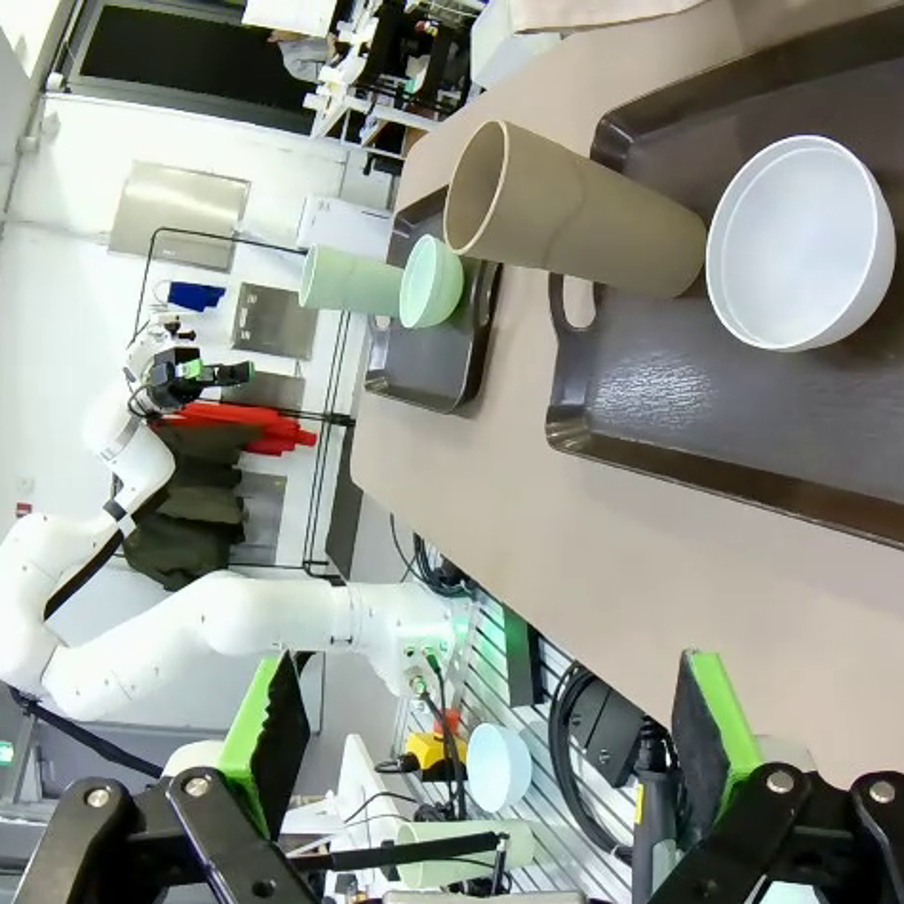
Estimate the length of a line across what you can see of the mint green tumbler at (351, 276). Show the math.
Actual size ≈ 7.3 cm
Endpoints: (348, 310), (354, 255)
Apparent size = √((354 - 348)² + (310 - 255)²) = 55 px
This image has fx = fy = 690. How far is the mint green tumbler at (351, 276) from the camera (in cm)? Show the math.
Distance = focal length × actual size / apparent size = 690 × 7.3 / 55 = 91.6 cm
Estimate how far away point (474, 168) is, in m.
0.413
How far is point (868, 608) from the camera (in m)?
0.300
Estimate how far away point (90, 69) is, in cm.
338.7
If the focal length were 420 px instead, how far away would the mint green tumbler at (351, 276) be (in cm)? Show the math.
Distance = focal length × actual size / apparent size = 420 × 7.3 / 55 = 55.7 cm
